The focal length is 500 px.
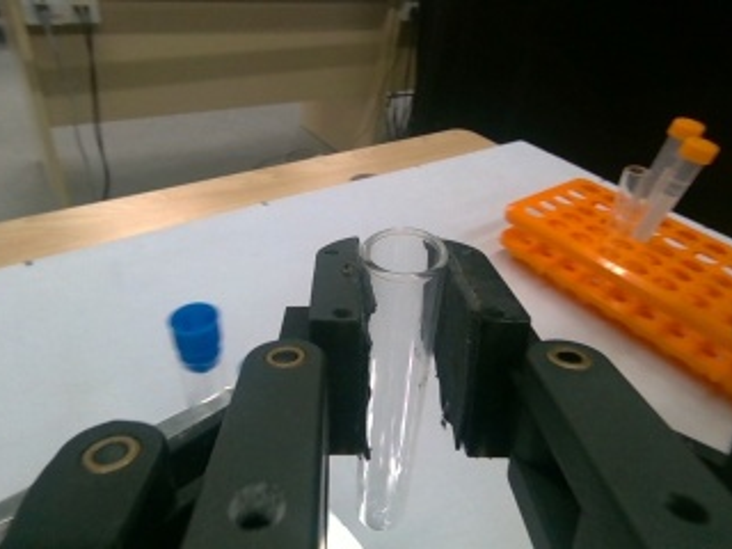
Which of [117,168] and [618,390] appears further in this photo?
[117,168]

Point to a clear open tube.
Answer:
(394, 367)

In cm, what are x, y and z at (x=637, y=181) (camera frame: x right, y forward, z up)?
(19.1, 35.8, 6.6)

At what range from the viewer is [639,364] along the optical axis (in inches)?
14.03

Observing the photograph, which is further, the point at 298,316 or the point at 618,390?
the point at 298,316

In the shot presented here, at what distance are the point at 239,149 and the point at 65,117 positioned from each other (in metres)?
0.764

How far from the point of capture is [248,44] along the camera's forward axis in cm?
153.7

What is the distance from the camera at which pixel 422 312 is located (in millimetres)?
95

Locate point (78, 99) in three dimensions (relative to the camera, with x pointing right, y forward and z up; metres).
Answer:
(-0.798, 1.337, 0.486)

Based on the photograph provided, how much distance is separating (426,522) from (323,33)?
1703mm

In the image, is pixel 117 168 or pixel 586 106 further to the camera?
pixel 117 168

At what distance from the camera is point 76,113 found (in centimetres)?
135.3

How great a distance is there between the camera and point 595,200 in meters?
0.454

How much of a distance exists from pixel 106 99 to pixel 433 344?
5.157ft

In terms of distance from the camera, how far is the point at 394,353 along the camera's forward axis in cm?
9.7

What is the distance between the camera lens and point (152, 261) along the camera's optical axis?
0.377 m

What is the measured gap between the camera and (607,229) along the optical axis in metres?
0.408

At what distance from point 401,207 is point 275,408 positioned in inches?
17.45
